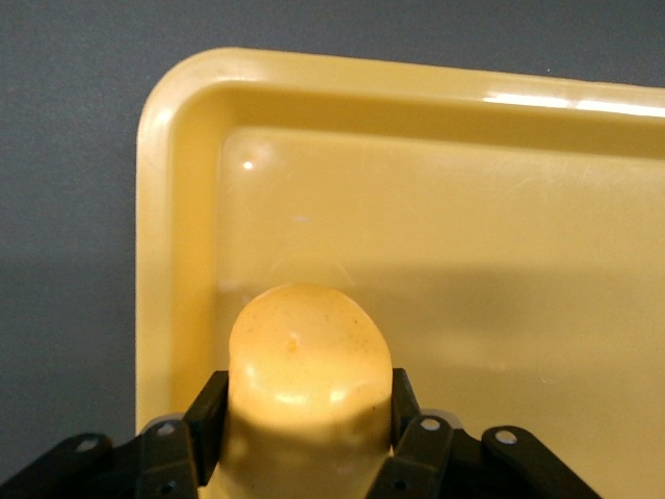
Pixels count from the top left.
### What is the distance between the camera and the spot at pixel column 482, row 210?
It's roughly 19.6 centimetres from the lens.

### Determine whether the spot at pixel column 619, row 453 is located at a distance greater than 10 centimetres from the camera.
yes

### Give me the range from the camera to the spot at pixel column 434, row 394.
I'd say 20.4 centimetres.

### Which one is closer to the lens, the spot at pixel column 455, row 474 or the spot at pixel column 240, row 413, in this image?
Looks like the spot at pixel column 455, row 474.

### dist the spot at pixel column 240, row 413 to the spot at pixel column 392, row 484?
About 6.2 centimetres apart.

